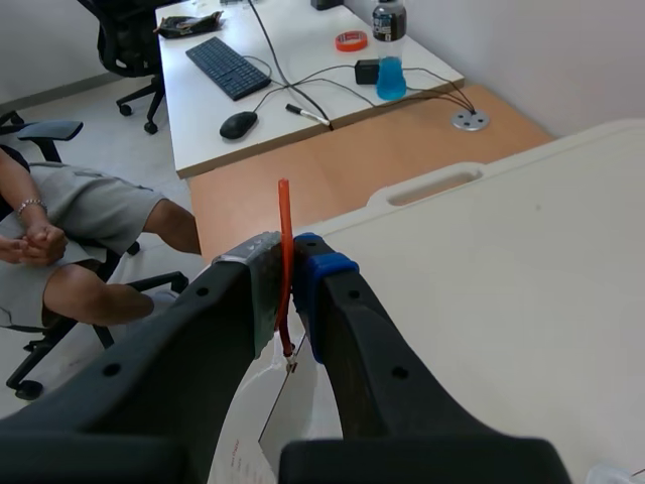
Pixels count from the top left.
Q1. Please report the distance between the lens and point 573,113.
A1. I'd estimate 691 mm.

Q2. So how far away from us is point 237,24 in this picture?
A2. About 1314 mm.

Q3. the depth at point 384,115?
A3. I'd say 872 mm.

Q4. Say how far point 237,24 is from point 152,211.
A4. Roughly 709 mm.

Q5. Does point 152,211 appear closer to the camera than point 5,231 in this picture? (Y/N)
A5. N.

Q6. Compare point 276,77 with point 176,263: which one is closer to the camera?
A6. point 276,77

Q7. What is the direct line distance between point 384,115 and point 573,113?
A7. ~364 mm

